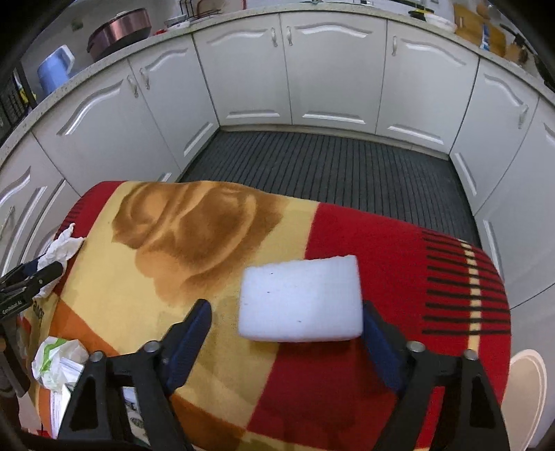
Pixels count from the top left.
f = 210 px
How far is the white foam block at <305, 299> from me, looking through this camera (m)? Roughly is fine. It's 0.09 metres away.
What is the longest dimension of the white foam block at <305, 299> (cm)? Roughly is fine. It comes to about 6 centimetres.
